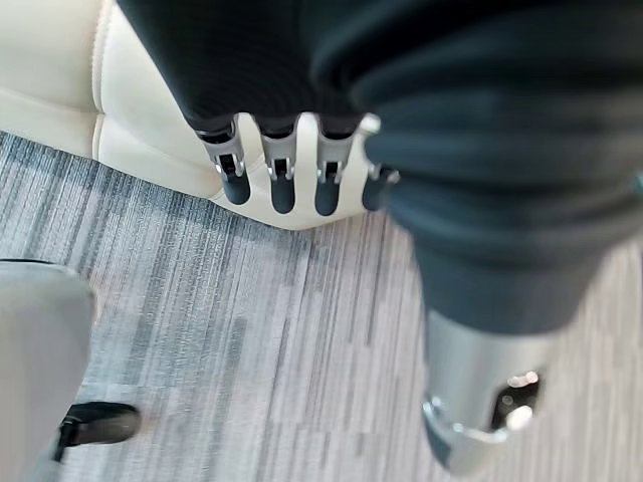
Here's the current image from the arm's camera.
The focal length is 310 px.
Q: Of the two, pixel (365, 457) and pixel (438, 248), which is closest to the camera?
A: pixel (438, 248)
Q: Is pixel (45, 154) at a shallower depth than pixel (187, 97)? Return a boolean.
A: False
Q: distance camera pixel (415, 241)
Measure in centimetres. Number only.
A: 7.1
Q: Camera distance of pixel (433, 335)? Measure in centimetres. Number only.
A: 7.9
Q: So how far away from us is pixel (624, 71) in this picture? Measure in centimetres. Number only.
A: 4.4
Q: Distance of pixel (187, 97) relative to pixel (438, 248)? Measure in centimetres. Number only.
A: 7.5
